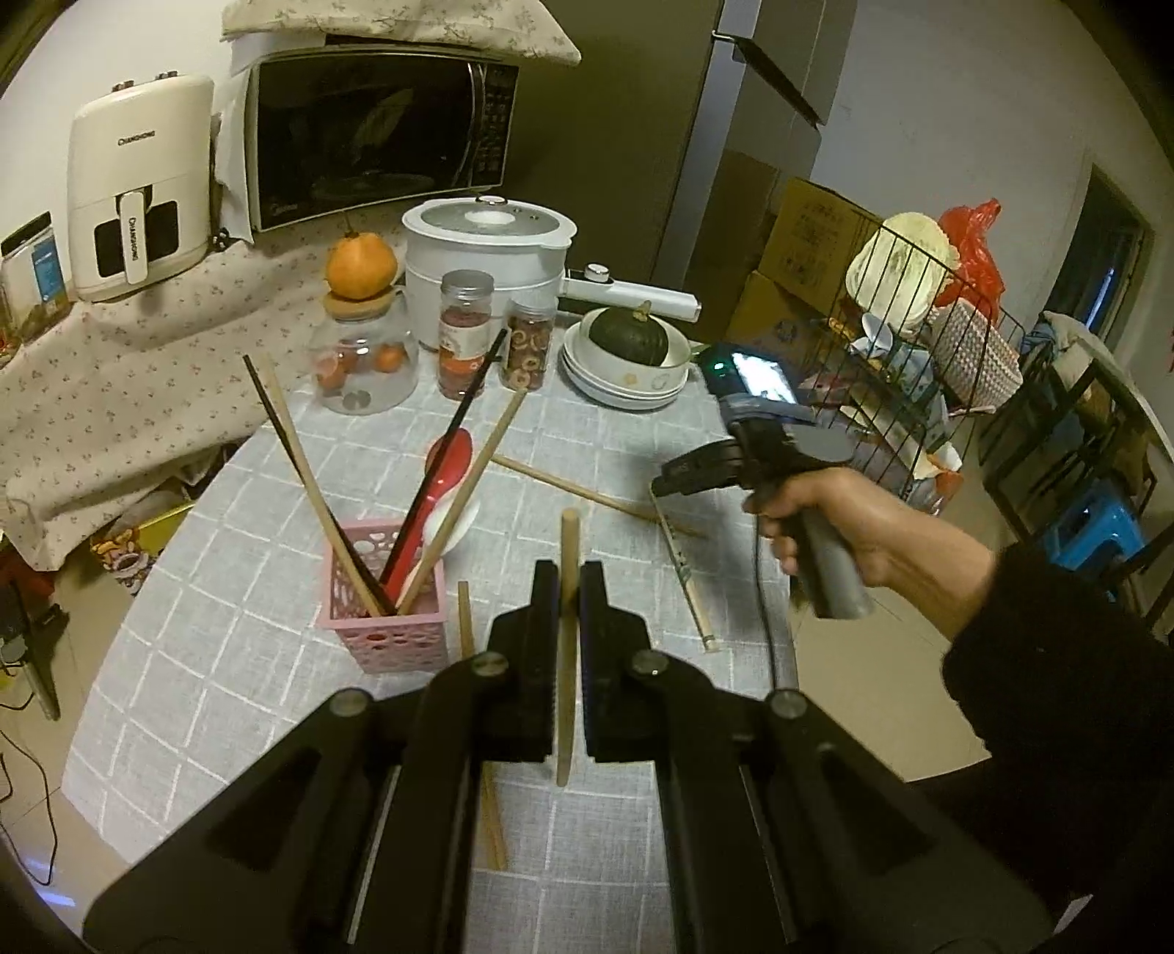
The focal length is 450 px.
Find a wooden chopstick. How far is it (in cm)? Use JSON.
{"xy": [650, 514], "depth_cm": 45.2}
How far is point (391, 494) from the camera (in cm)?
41.2
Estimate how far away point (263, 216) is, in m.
0.417
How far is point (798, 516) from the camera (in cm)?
27.2
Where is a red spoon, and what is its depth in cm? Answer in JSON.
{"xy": [458, 455], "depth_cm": 27.0}
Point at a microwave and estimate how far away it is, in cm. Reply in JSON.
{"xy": [348, 124], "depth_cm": 42.1}
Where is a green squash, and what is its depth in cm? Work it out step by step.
Pixel: (625, 332)
Edge pixels: (597, 316), (668, 341)
Apparent size = √((668 − 597)² + (341 − 316)²) = 75 px
Physical size ≈ 9.2 cm
Depth = focal length × physical size ÷ apparent size = 450 × 9.2 ÷ 75 = 55.2 cm
